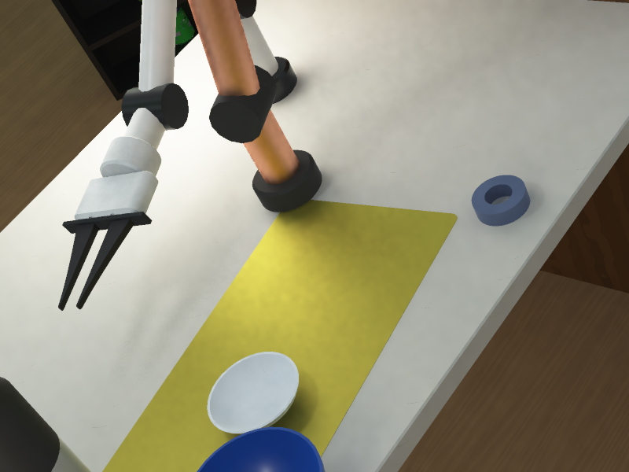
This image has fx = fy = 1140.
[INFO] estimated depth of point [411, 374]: 1.2 metres.
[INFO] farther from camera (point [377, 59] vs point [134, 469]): Point [377, 59].
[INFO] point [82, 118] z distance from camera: 3.2 metres.
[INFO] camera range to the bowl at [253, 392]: 1.2 metres.
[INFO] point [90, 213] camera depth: 1.3 metres.
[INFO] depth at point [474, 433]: 1.9 metres.
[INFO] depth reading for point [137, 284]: 1.5 metres.
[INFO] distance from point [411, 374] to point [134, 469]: 0.3 metres.
